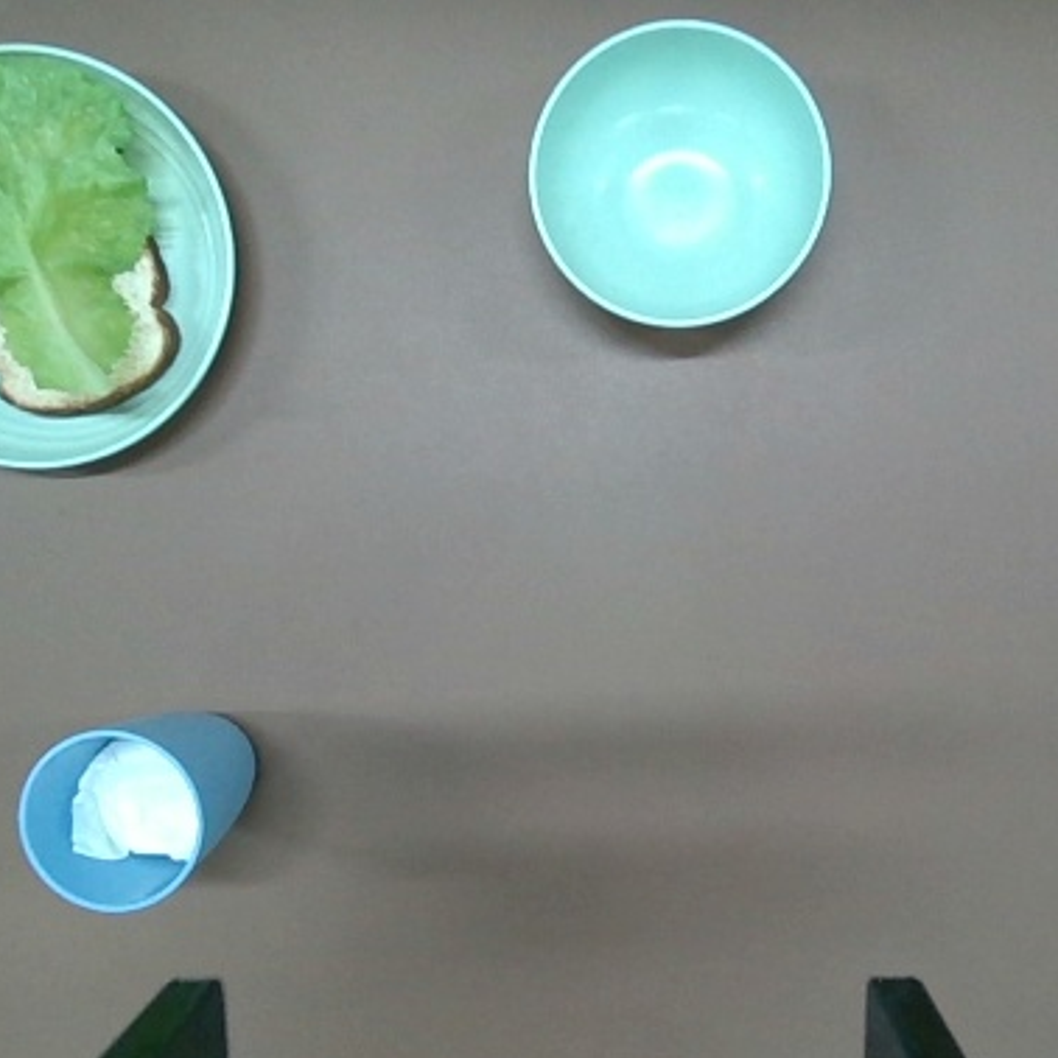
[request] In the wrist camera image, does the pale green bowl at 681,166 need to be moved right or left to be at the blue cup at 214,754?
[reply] left
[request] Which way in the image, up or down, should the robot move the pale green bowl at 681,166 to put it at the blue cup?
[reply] down
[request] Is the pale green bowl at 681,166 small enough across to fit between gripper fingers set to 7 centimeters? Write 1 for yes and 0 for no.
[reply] 0
